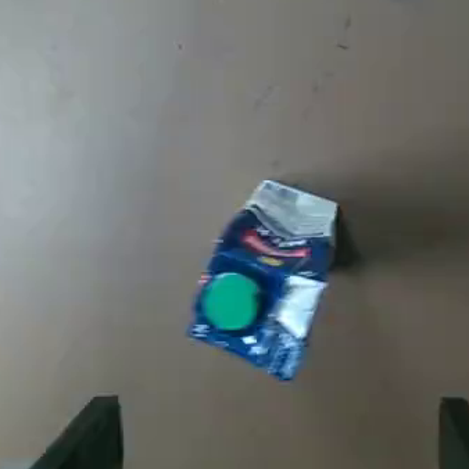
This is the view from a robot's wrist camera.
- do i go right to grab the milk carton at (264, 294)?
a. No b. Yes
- a
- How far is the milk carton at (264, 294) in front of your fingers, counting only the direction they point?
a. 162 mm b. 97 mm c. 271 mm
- a
